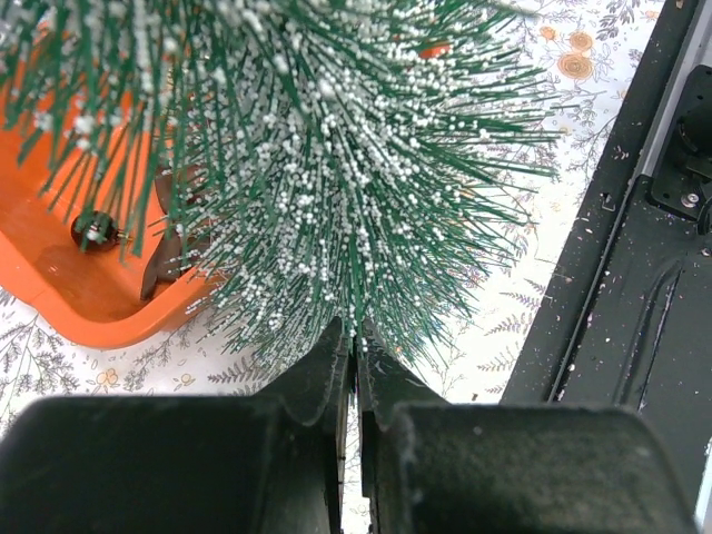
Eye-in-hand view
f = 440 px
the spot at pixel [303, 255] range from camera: 138 mm
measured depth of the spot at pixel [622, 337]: 382 mm
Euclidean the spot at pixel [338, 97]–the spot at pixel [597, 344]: 362 mm
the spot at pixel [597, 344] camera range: 381 mm
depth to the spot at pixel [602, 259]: 412 mm
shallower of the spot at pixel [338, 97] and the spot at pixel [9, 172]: The spot at pixel [338, 97]
